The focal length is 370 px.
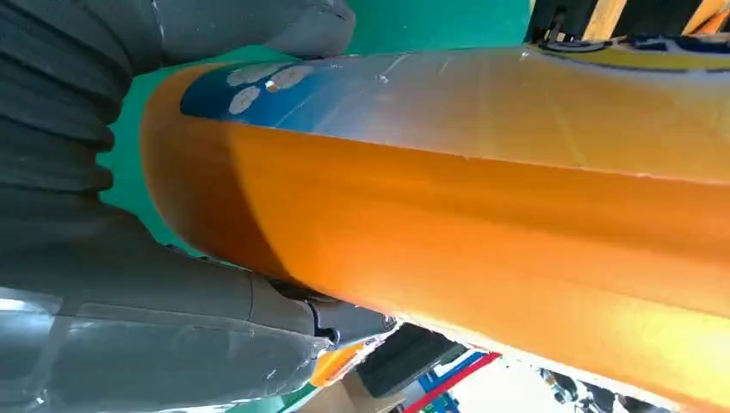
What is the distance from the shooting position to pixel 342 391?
0.852 meters

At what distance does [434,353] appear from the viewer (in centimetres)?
74.3
